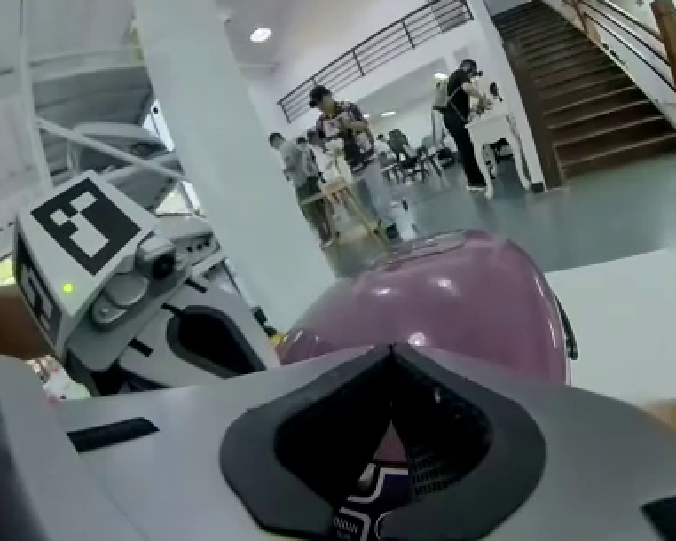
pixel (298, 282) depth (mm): 1008
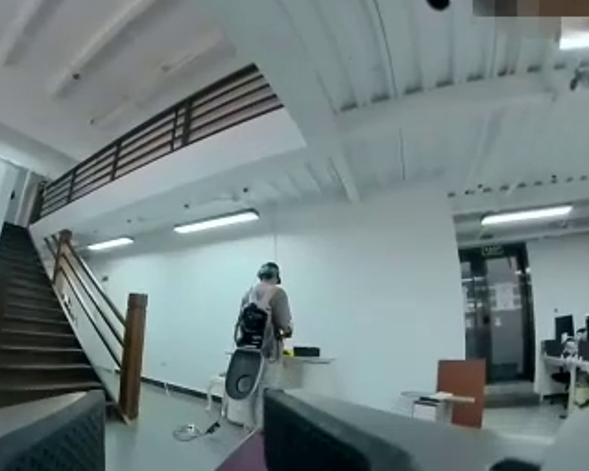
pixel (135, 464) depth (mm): 1287
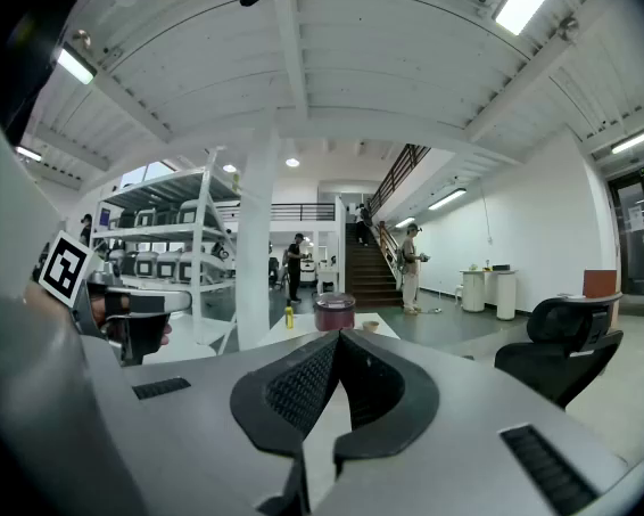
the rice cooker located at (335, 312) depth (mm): 914
